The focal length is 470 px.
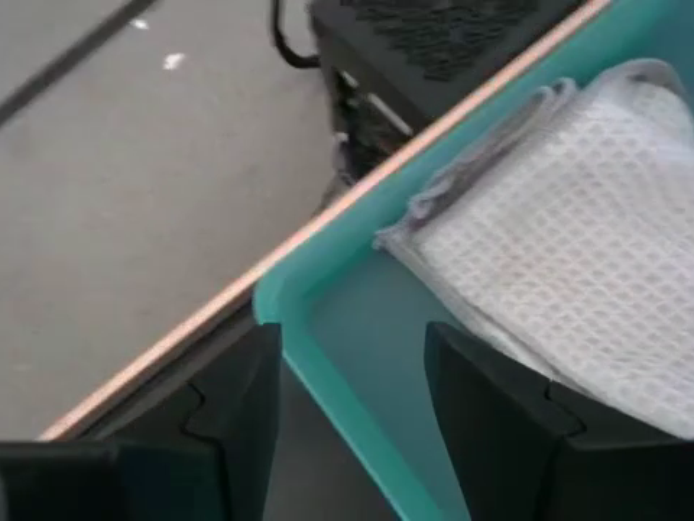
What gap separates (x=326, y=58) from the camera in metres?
0.717

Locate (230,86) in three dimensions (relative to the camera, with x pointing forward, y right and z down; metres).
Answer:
(1.273, -0.323, -0.481)

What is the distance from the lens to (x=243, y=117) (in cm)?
124.8

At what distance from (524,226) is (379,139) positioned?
0.588 meters

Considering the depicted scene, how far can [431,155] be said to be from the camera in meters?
0.234

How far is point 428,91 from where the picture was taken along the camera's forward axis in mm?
594

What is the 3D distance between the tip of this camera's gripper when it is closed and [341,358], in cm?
14.0

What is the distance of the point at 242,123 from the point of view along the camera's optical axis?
1.246 m

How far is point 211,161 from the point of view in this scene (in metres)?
1.228

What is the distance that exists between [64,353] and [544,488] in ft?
4.383

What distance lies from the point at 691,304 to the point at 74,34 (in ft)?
5.459

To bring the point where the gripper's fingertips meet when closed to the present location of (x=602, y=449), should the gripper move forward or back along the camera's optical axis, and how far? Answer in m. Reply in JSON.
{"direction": "back", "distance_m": 0.055}

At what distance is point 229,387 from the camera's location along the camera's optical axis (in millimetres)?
71

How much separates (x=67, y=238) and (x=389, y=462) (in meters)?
1.270

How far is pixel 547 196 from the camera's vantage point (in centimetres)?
23.1

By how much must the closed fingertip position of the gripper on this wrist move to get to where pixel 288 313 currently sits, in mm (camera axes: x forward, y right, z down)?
(119, -31, 6)

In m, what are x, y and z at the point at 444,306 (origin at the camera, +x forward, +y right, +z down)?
(0.249, 0.050, 0.024)

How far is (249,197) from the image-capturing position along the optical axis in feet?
3.926

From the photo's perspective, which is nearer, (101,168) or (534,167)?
(534,167)

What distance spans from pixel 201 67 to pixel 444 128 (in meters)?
1.252

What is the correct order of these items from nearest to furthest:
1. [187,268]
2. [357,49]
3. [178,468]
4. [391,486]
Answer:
[178,468] → [391,486] → [357,49] → [187,268]

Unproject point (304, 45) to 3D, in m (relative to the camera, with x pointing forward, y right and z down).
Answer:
(1.164, -0.108, -0.536)

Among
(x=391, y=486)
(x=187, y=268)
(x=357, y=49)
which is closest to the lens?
(x=391, y=486)

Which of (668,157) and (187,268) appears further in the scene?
(187,268)

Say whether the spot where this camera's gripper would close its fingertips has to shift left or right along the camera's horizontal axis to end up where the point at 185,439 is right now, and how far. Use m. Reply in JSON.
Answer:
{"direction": "left", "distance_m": 0.022}

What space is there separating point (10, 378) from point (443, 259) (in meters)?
1.325

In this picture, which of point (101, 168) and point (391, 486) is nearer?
point (391, 486)
